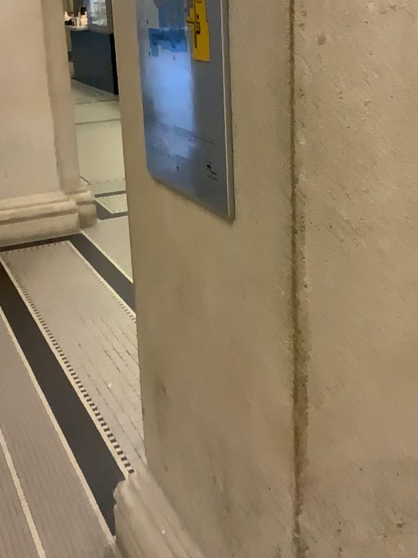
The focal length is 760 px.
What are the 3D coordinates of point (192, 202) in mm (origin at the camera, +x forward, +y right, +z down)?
(1506, -33, -152)

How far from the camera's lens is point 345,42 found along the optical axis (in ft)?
3.63

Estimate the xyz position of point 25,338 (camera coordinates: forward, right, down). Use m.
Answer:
(3.64, -0.87, 0.28)

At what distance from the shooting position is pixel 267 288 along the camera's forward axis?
129cm

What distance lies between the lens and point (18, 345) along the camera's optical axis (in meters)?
3.56

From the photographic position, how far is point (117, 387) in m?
3.17

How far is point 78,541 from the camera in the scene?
92.6 inches

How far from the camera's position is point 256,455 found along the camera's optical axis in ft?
4.84

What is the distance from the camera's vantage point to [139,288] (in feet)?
6.28

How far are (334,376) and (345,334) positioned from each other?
0.08 meters

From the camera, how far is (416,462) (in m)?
1.45

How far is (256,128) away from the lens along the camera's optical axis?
1210 millimetres

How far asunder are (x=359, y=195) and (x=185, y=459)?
0.93 metres

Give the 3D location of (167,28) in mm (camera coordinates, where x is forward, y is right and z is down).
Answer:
(1447, -82, -490)

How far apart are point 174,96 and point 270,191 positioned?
387 mm
